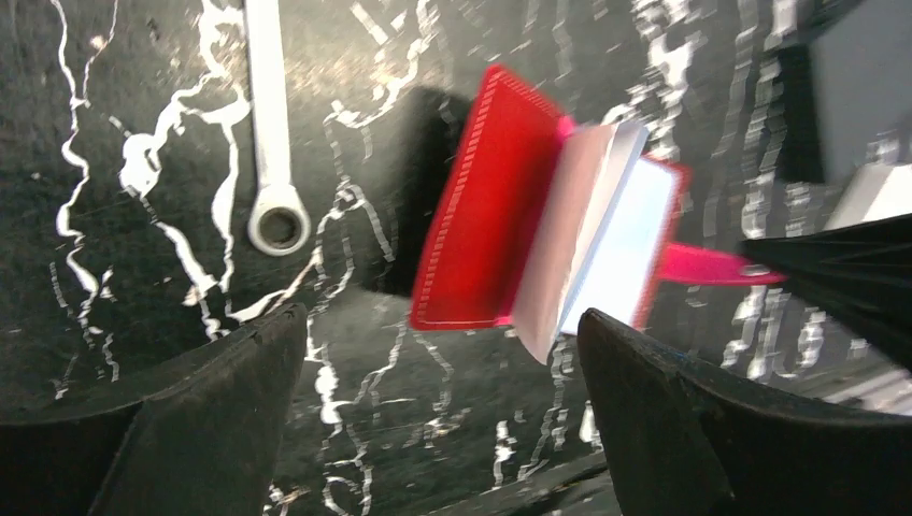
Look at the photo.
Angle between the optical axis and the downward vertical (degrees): 31
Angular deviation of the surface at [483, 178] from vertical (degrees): 81
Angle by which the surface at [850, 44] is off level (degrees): 1
